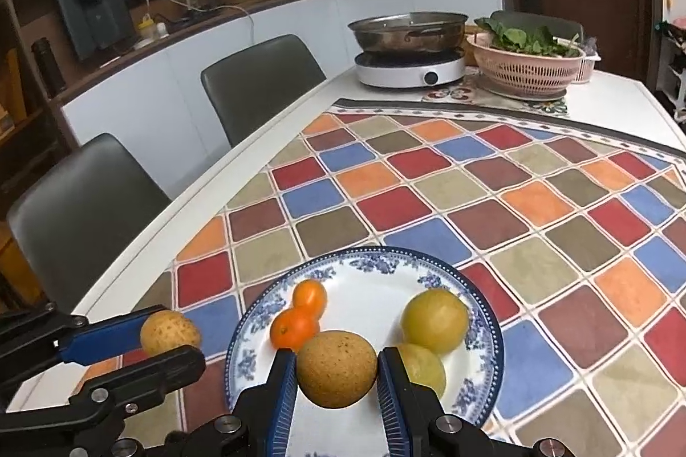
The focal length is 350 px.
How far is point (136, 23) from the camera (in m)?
1.021
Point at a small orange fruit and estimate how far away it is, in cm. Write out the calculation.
Position in the image: (295, 325)
Endpoints: (273, 346), (310, 312)
Size in pixels = sqrt((310 - 273)^2 + (346 - 312)^2) = 50 px
Actual size ≈ 3.8 cm
Distance from the camera = focal length * actual size / size in pixels = 350 * 3.8 / 50 = 26.6 cm
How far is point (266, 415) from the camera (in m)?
0.083
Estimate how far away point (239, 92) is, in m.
0.774
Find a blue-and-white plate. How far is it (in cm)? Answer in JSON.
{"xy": [336, 451], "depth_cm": 21.4}
